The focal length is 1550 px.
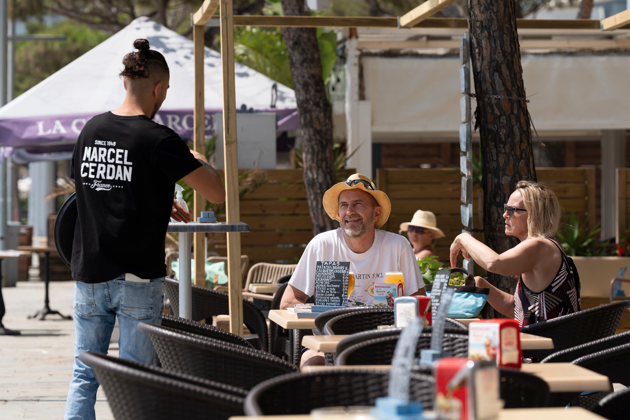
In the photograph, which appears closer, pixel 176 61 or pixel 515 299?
pixel 515 299

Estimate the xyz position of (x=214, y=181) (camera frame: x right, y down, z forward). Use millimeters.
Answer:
(-424, -119, 6555)

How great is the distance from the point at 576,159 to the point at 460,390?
33072mm

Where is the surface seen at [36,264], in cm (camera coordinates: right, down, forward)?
(-736, 145, 4102)

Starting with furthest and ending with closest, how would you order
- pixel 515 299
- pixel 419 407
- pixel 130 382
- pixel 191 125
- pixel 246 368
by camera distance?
pixel 191 125, pixel 515 299, pixel 246 368, pixel 130 382, pixel 419 407

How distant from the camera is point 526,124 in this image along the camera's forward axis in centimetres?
985

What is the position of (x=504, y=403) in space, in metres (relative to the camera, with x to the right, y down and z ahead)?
(0.53, 0.54, 4.35)

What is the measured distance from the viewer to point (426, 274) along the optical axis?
10.6 m

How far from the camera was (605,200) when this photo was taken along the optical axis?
24137 mm

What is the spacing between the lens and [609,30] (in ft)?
38.8

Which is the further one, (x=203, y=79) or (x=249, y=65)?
(x=249, y=65)

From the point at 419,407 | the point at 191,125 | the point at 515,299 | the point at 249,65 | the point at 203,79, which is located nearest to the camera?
the point at 419,407

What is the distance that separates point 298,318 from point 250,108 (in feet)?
28.8

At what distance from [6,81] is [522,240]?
66.3 feet

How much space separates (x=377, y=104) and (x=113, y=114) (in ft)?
41.1

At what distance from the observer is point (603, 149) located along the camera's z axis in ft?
82.0

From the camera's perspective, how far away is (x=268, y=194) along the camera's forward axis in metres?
17.4

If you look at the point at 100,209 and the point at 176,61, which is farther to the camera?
the point at 176,61

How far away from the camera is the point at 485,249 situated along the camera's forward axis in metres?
7.42

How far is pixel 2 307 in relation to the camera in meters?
16.4

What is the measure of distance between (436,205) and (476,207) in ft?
1.43

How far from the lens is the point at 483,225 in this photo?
33.5ft

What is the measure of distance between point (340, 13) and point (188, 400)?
3414 cm
